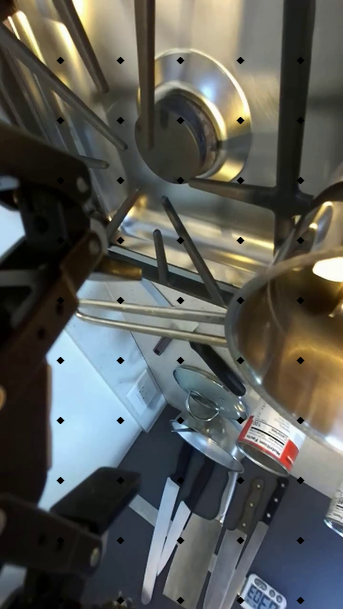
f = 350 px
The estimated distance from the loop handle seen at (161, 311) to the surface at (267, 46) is 184 millimeters.
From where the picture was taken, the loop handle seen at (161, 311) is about 218 millimeters away.
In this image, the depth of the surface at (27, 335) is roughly 80 millimeters.
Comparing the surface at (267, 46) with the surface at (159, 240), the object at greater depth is the surface at (159, 240).
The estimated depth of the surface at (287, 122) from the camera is 186 millimeters.
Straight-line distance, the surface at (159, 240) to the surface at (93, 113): 118 millimeters.
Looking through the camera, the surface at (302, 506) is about 783 millimeters away.
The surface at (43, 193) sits 96 millimeters from the camera.
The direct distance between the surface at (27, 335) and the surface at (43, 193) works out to 41 millimeters.
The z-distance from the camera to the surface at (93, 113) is 266 millimeters.
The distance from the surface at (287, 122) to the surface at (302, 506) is 842 millimeters.
